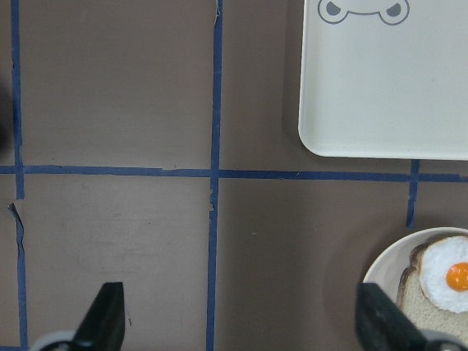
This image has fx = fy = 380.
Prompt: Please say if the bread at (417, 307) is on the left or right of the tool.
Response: right

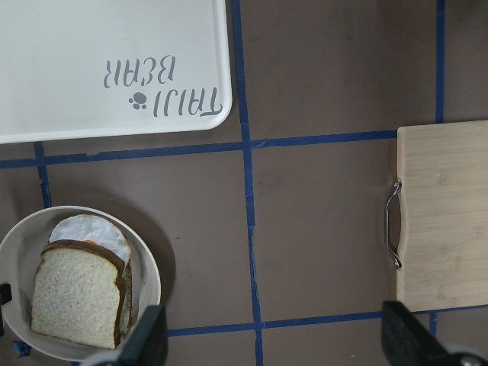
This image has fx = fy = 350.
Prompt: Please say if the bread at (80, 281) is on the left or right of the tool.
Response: left

